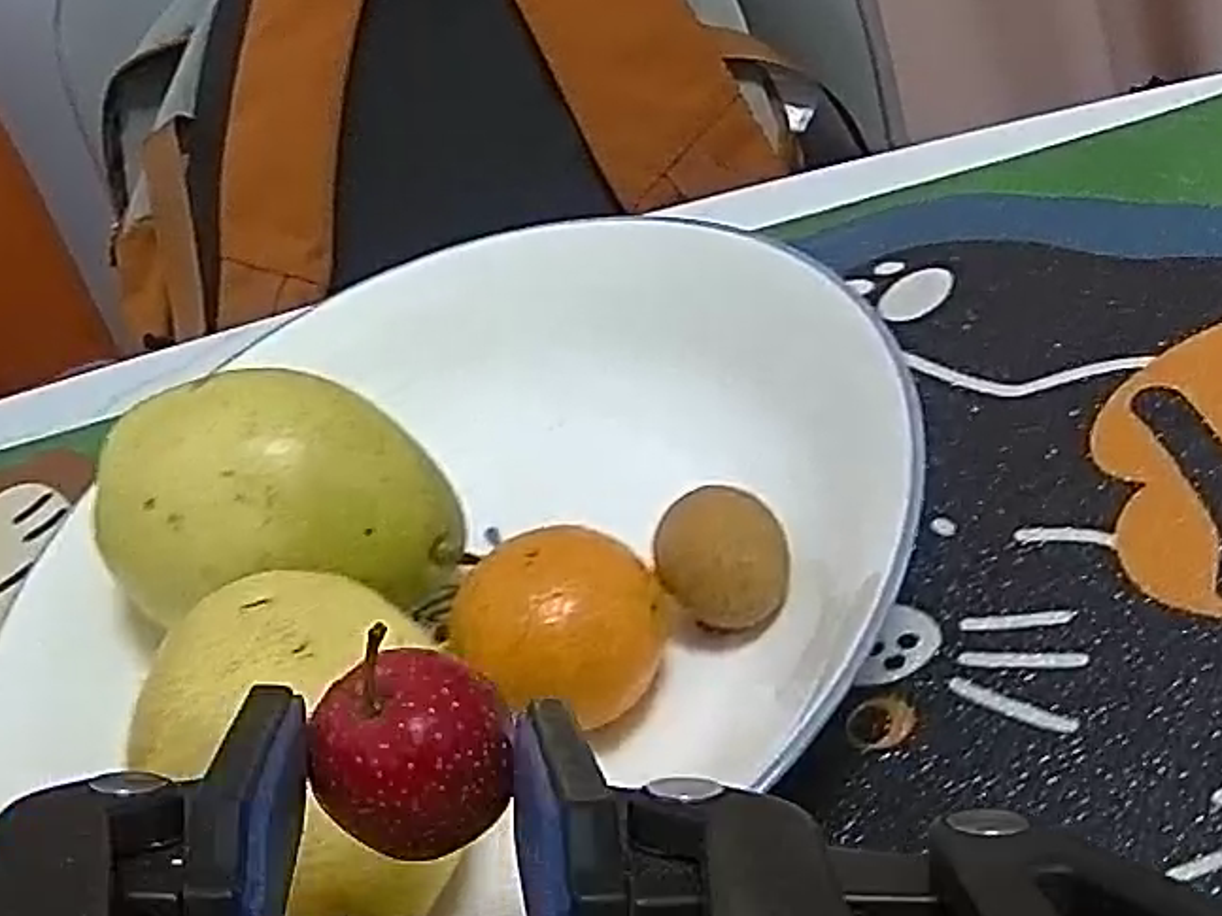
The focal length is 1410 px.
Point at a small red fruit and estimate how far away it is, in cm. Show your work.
Pixel: (403, 745)
Edge pixels: (351, 836), (473, 670)
Size in pixels = √((473 - 351)² + (836 - 670)²) = 206 px
Real size ≈ 2.0 cm
Distance from the camera = focal length × real size / size in pixels = 1410 × 2.0 / 206 = 13.7 cm
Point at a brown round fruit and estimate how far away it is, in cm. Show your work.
Pixel: (718, 550)
Edge pixels: (673, 505), (778, 610)
Size in pixels = √((778 - 673)² + (610 - 505)²) = 148 px
Real size ≈ 2.8 cm
Distance from the camera = focal length × real size / size in pixels = 1410 × 2.8 / 148 = 26.7 cm
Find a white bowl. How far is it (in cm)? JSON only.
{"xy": [582, 371], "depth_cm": 32.5}
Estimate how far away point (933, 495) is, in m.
0.273
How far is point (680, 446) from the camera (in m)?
0.300
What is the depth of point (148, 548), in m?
0.285
